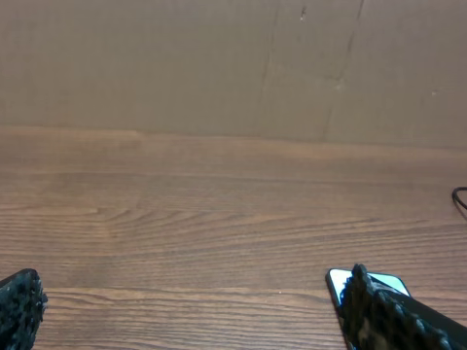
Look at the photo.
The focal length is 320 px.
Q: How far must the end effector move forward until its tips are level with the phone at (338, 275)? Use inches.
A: 7 in.
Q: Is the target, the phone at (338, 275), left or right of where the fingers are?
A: Confirmed: right.
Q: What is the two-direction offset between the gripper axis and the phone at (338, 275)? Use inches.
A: The gripper should go 6 in right and 6 in down.
